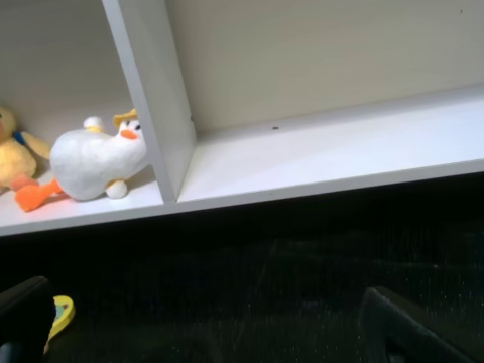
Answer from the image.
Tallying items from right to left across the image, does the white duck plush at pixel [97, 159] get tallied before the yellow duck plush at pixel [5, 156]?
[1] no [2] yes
2
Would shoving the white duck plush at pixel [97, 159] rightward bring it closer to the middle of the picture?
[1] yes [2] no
1
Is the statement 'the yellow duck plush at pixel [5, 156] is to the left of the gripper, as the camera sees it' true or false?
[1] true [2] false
1
